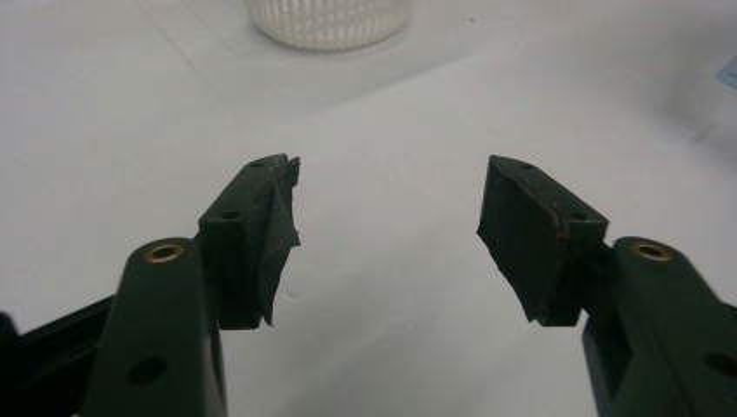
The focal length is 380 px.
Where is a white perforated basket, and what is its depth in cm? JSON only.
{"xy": [310, 23], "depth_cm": 24.1}
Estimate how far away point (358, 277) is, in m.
0.157
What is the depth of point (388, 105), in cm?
23.0
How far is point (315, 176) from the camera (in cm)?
19.0
